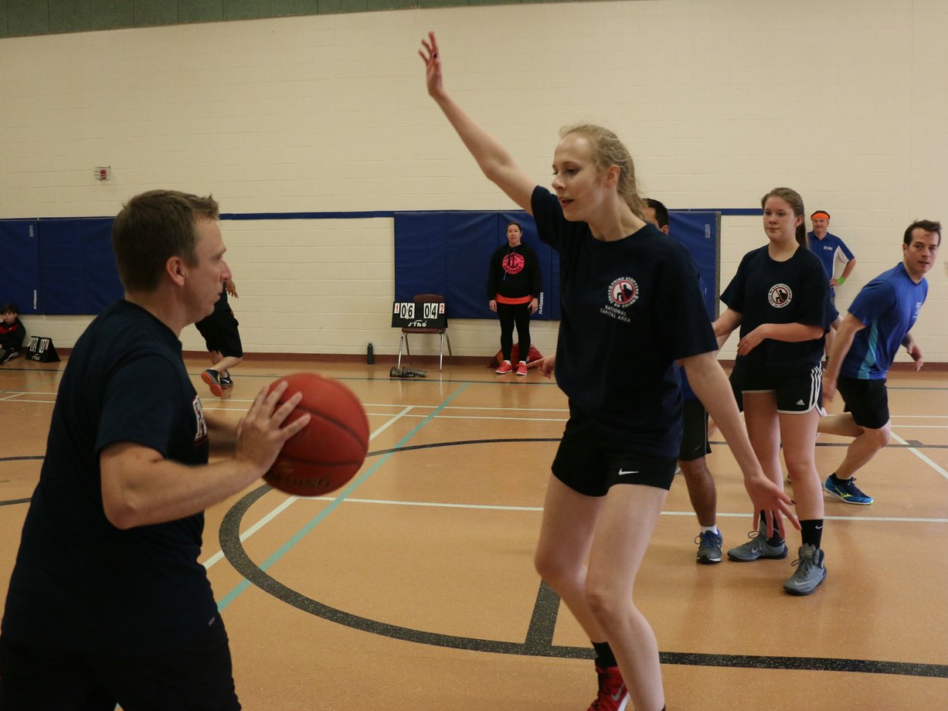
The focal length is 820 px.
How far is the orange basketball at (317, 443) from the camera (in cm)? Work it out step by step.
Edges: (314, 373), (314, 496)
Physical span ~ 29.8 cm
Span in the image = 496 - 373 = 123 px
Depth = focal length * physical span / span in the image = 820 * 29.8 / 123 = 198.7 cm
